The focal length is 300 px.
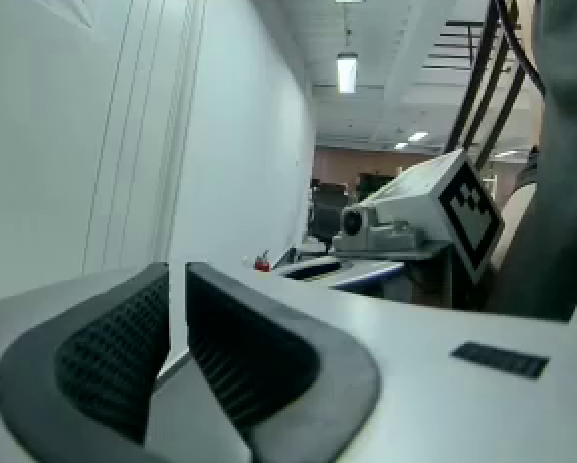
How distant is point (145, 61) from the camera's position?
2.528 feet

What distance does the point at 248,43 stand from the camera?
1.581 m

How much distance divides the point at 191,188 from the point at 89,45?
0.790 metres

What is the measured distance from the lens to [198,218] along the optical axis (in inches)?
55.46

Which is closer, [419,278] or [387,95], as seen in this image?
[419,278]

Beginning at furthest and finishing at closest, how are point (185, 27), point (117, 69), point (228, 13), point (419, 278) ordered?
point (228, 13), point (185, 27), point (117, 69), point (419, 278)

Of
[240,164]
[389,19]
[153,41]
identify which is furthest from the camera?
[389,19]

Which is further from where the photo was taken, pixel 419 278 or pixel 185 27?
pixel 185 27

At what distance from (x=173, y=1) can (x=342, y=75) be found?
2406 mm

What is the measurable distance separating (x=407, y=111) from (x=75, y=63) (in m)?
4.344

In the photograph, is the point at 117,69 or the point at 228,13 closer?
the point at 117,69

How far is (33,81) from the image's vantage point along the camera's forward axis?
1.427ft

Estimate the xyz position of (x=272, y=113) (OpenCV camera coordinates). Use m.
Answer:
(-0.092, -0.896, 2.282)

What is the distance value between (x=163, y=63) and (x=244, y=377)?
1051 millimetres

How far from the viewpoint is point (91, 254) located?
2.586 feet

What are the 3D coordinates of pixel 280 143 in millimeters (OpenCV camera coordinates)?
(-48, -756, 2671)

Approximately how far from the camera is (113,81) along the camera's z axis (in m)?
0.669

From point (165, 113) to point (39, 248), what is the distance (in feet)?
2.060

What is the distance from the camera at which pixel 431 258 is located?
18.8 cm

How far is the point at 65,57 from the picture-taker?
1.603 ft

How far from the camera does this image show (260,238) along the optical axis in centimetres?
256.8

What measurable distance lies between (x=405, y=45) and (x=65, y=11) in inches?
114.61

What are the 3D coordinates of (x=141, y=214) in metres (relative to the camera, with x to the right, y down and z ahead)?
(-0.492, -0.037, 0.976)
